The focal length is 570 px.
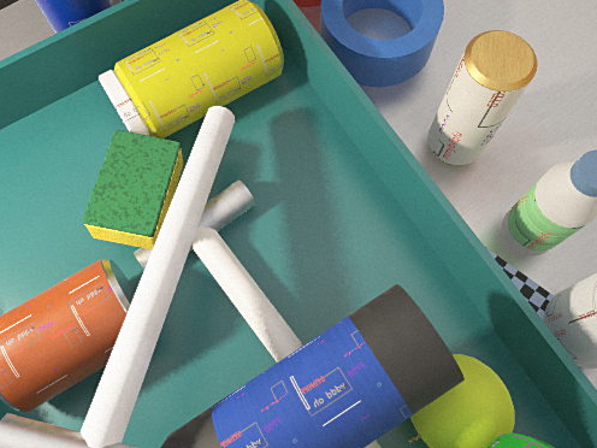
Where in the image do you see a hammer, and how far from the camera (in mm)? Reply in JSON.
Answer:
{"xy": [128, 361], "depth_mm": 357}

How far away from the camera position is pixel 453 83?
44.9 centimetres

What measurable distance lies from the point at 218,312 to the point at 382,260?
0.148 metres

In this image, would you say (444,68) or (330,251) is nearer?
(330,251)

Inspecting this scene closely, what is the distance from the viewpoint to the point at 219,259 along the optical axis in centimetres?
47.4

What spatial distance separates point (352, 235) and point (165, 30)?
0.272 m

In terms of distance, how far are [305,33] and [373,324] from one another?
271 mm

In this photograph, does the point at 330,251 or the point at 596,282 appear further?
the point at 330,251

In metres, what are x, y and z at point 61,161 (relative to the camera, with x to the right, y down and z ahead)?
(-0.222, -0.058, 0.531)

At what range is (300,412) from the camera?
35.3 cm

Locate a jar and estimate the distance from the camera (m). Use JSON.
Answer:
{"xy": [195, 70], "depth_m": 0.482}

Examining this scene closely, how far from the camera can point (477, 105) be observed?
43.5cm

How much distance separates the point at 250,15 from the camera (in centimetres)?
49.4

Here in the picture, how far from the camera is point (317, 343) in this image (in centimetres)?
37.9

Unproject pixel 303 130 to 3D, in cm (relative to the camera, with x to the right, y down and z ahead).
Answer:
(0.5, -8.9, 54.3)

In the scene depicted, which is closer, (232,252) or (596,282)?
(596,282)

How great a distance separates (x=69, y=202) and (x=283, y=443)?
0.302 m

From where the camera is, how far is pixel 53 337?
40.6cm

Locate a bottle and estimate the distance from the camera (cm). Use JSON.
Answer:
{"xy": [562, 202], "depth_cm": 41.6}

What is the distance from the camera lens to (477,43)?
41.9 centimetres
